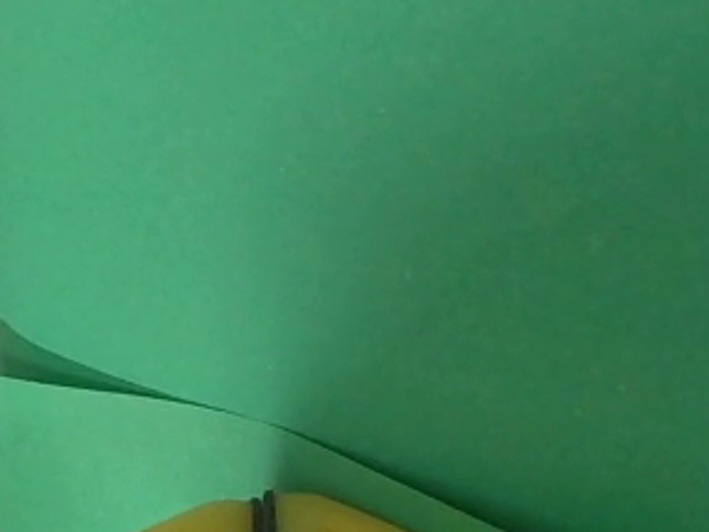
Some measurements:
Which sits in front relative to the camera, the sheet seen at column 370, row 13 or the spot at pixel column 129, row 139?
sheet seen at column 370, row 13
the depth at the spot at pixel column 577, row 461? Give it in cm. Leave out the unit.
7.5
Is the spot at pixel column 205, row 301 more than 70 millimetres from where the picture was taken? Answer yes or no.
yes
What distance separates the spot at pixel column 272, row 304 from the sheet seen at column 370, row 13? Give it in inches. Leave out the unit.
1.1
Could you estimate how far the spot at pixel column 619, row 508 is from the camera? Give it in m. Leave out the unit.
0.074
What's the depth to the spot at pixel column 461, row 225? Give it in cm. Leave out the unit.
7.7
